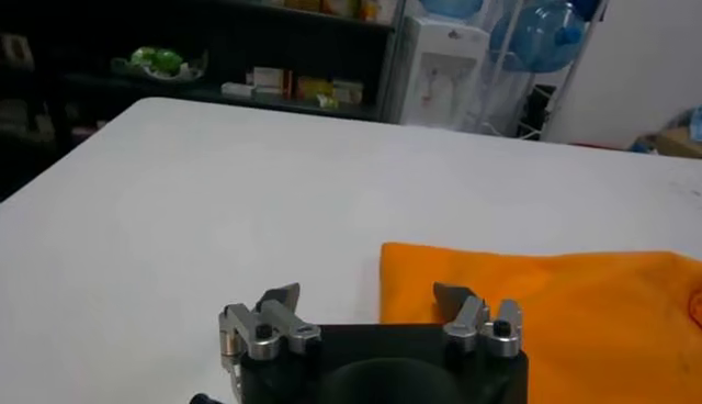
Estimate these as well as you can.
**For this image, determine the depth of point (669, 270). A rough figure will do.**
0.33m

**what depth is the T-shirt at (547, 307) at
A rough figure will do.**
0.29m

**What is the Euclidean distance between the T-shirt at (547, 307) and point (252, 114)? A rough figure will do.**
0.47m

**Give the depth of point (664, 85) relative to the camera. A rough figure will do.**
1.99m

